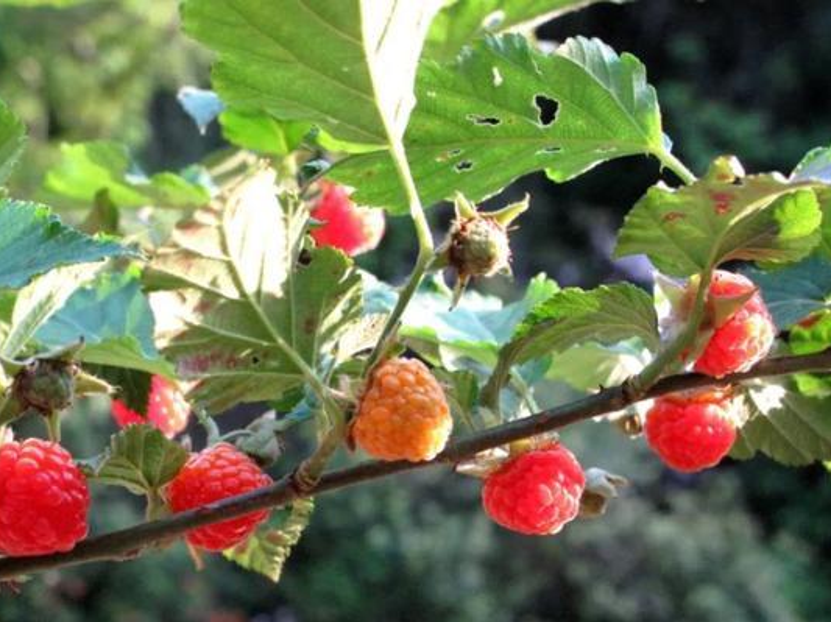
What's the 3D distance the broad green leaf at <515, 122> to point <340, 329>?
Approx. 0.047 meters.
What's the 3D distance the orange raspberry at <403, 413> to point <314, 368>?
Approx. 0.023 meters.
What's the 3D distance the raspberry at <35, 501> to point <287, 83>?
Approx. 0.069 meters.
Report the depth value at the orange raspberry at <403, 413>.
Approx. 0.278 meters.
What distance separates the broad green leaf at <515, 122> from the camera?
Approx. 0.320 meters.
Compare the depth of the raspberry at <35, 501> and point <75, 317>; which is closer to the camera?
The raspberry at <35, 501>.
From where this photo was taken, how far away is point <340, 329>?
Approx. 0.297 meters.
For this image, determine the depth of point <287, 83>.
Approx. 0.294 meters.
